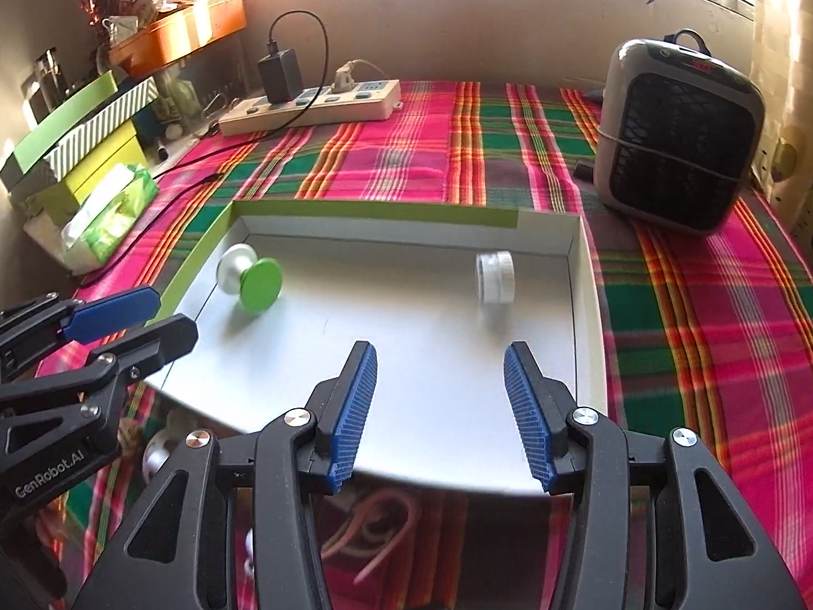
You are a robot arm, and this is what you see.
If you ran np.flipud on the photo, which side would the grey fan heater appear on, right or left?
Right
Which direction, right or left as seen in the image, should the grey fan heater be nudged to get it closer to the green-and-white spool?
Left
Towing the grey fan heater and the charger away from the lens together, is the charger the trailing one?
No
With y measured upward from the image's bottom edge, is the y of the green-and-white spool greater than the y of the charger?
No
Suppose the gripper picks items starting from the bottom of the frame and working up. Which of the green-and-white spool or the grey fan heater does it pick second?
The grey fan heater
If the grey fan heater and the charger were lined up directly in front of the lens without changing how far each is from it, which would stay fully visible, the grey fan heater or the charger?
The grey fan heater
